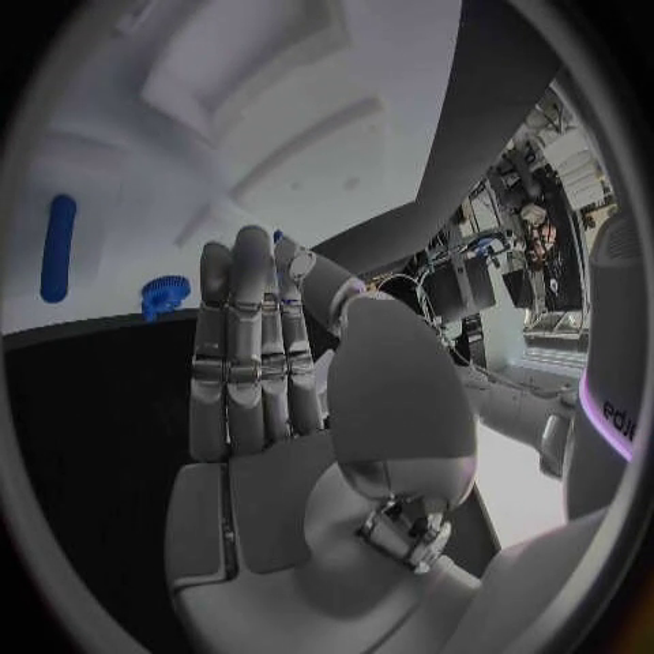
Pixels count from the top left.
Of the small gear at (166, 293) and the surface at (312, 244), which is a longer way from the camera?
Answer:
The surface at (312, 244)
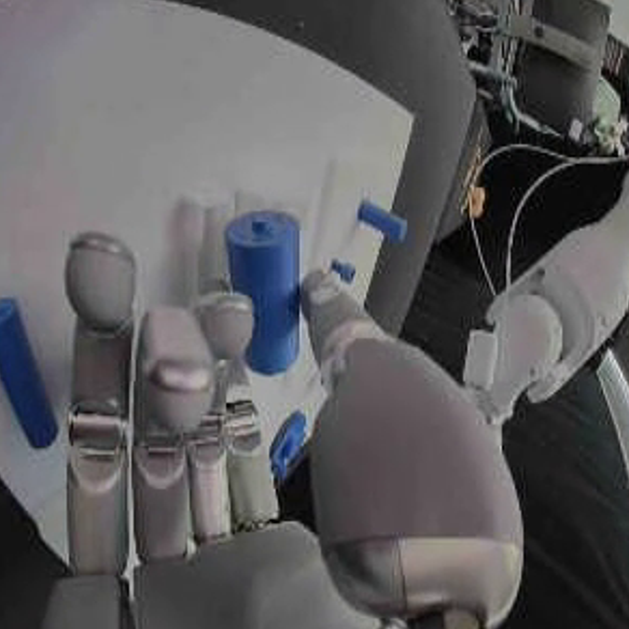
Of the surface at (332, 173) and the surface at (220, 154), which is a longer way from the camera?
Answer:
The surface at (332, 173)
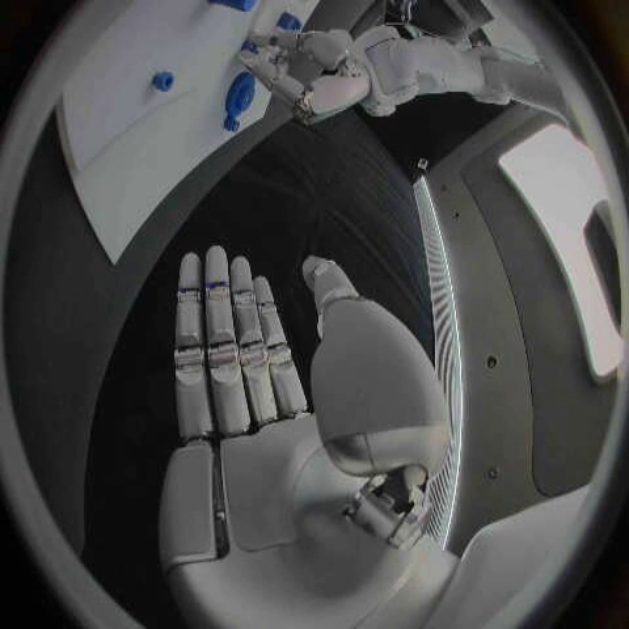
Of the surface at (355, 140) and the surface at (374, 264), which is a longer way from the camera?
Answer:
The surface at (355, 140)
